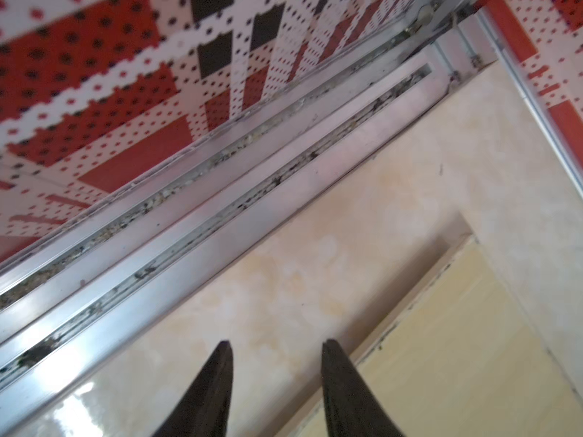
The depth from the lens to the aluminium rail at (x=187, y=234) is 14.7cm.
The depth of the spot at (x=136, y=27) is 7.7cm.
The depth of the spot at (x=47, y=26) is 6.0cm.
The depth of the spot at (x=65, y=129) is 9.2cm.
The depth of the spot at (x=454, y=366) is 16.1cm.
